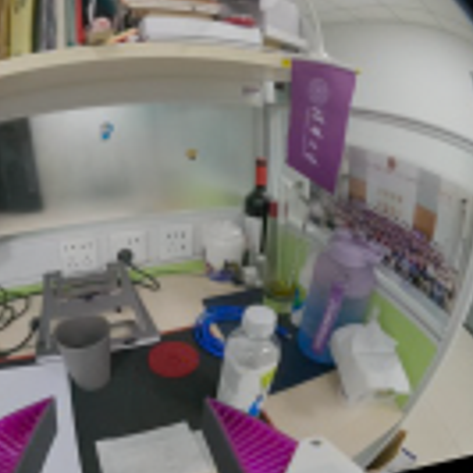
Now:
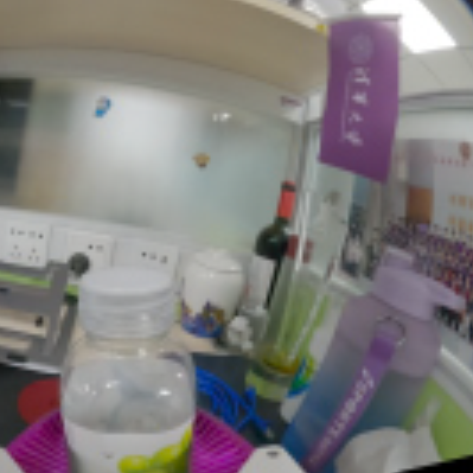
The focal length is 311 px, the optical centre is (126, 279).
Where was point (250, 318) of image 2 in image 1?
[256, 265]
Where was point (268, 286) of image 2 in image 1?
[260, 236]
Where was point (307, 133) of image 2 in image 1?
[267, 113]
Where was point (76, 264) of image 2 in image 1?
[122, 257]
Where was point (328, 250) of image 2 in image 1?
[300, 218]
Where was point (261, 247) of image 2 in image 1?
[249, 209]
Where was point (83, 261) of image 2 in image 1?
[127, 253]
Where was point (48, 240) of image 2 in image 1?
[96, 246]
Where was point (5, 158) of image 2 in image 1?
[36, 192]
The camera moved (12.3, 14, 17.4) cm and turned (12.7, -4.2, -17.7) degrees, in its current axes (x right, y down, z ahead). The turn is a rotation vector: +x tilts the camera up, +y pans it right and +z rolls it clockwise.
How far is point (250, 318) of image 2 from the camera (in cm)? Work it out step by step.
In image 1: (256, 265)
Lens distortion: too large to triangulate
Depth by eye ≈ 41.6 cm
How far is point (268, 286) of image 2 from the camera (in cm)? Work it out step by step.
In image 1: (260, 236)
Lens distortion: too large to triangulate
Depth by eye ≈ 47.6 cm
